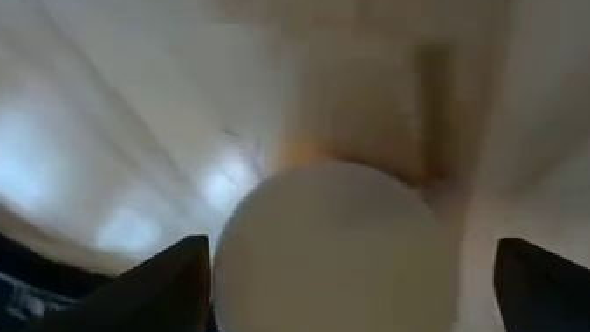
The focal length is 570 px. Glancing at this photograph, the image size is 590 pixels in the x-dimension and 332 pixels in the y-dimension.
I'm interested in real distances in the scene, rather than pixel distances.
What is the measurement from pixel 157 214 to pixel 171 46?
0.103 m

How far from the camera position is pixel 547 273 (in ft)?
0.285

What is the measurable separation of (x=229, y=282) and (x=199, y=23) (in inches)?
1.81

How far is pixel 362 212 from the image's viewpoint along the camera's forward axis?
102 millimetres

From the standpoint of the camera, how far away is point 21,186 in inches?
7.87

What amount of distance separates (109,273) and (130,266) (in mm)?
65

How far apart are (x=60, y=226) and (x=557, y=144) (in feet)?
0.721

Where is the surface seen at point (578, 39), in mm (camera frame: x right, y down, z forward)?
(31, -14, 61)

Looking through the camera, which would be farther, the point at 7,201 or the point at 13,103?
the point at 7,201

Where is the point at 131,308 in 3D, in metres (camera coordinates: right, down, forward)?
(-0.021, 0.019, 0.074)

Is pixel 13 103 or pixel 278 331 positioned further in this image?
pixel 13 103

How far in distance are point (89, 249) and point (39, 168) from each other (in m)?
0.118

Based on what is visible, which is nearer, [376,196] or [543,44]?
[543,44]

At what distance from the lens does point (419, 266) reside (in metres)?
0.100

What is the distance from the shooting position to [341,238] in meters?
0.101

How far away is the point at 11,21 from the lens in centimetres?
9.4

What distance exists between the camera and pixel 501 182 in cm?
9.6

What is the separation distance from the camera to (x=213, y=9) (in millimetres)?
76

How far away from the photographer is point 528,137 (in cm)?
8.1

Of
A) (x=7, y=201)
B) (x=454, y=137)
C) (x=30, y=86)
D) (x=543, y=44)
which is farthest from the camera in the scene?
(x=7, y=201)

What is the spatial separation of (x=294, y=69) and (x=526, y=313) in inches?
2.20

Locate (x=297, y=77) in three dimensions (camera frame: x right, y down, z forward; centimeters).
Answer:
(0.0, -1.3, 8.5)

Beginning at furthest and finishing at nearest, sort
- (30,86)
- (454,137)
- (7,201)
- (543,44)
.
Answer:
(7,201) > (30,86) > (454,137) > (543,44)
